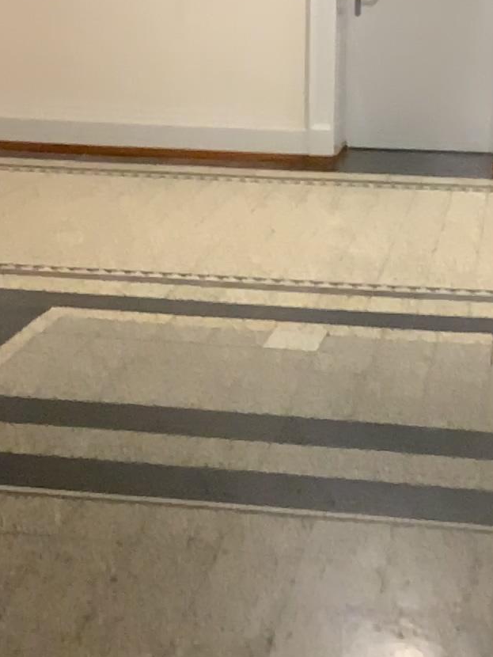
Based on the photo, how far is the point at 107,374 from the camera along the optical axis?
4178mm

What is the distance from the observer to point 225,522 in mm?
3149

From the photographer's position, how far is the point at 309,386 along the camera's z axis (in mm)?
4073

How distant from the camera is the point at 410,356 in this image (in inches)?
171

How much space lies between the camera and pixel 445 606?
2.75 meters

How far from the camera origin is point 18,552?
3.01 m

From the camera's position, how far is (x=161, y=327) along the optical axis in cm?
463
